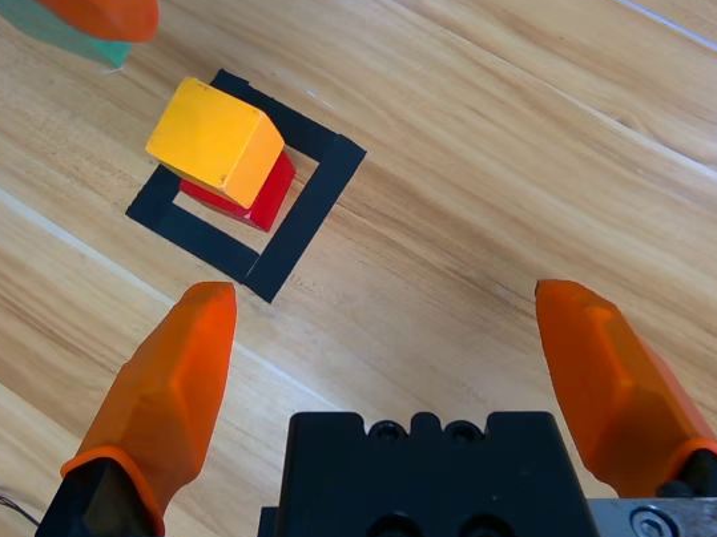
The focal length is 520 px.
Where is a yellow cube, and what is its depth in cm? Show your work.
Pixel: (216, 140)
Endpoints: (163, 114), (270, 168)
Size in pixels = sqrt((270 - 163)^2 + (168 - 114)^2) = 120 px
Actual size: about 5.1 cm
Depth = focal length * actual size / size in pixels = 520 * 5.1 / 120 = 22.1 cm
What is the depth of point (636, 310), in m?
0.28
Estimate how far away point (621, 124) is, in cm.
29.2
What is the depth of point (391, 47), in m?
0.30
